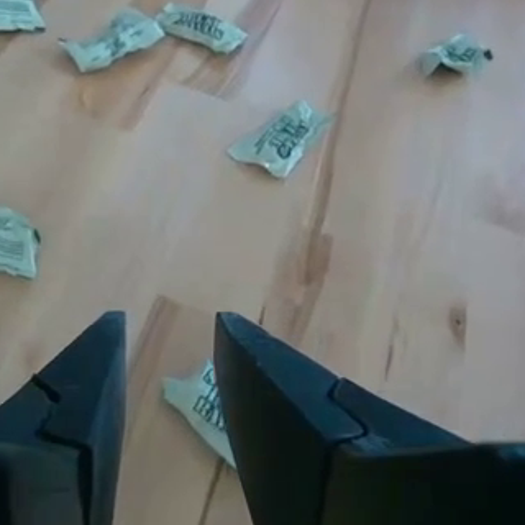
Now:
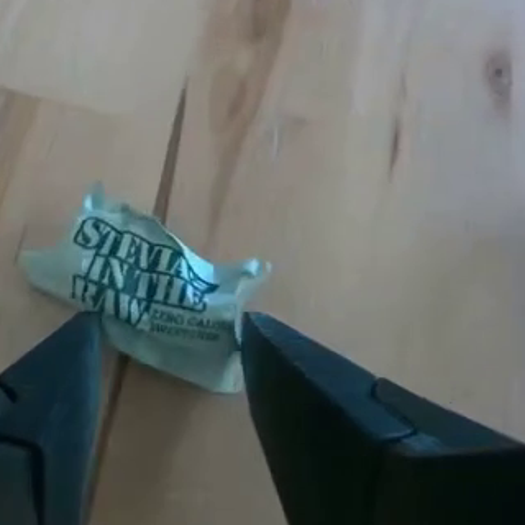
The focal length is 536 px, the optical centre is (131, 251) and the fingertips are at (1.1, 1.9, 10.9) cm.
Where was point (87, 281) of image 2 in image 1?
[206, 400]
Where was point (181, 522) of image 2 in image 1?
out of view
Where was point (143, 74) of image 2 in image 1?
[239, 296]
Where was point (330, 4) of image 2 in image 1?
[353, 268]
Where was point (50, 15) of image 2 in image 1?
[188, 256]
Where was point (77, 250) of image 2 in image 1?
[204, 384]
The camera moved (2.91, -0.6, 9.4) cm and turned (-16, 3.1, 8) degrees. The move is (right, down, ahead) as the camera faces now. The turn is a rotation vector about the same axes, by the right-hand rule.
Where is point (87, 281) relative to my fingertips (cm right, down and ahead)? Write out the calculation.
Same point in image 1: (206, 400)
Lens distortion: small
With the camera's turn undone = (206, 400) rotated by (16, -3.1, -8) degrees = (183, 237)
Parallax in x = 183 - 87 = 96 px
Pixels from centre = 183 - 131 = 52 px
Depth = (focal length * move right - pixels from centre * move ahead) / parallax = (536 * 2.91 - 52 * 9.4) / 96 = (1559.76 - 488.8) / 96 = 1070.96 / 96 = 11.2 cm
Right of the camera = (x - centre x) * depth / focal length = (87 - 131) * 11.2 / 536 = -0.9 cm
Down from the camera = (y - centre y) * depth / focal length = (281 - 251) * 11.2 / 536 = 0.6 cm
Offset = (right, down, depth) - fingertips = (-0.9, 0.6, 11.2) - (1.1, 1.9, 10.9) = (-2.0, -1.3, 0.3) cm
Would the fingertips close on that exact spot? maybe
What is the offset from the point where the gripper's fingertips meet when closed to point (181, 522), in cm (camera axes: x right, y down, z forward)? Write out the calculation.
Same point in image 1: out of view, so can't triangulate
Estimated depth ≈ 10.4 cm
Right of the camera = (x - centre x) * depth / focal length = (181 - 131) * 10.4 / 536 = 1.0 cm
Down from the camera = (y - centre y) * depth / focal length = (522 - 251) * 10.4 / 536 = 5.3 cm
Offset = (right, down, depth) - fingertips = (1.0, 5.3, 10.4) - (1.1, 1.9, 10.9) = (-0.1, 3.4, -0.5) cm
Would the fingertips close on that exact spot? no
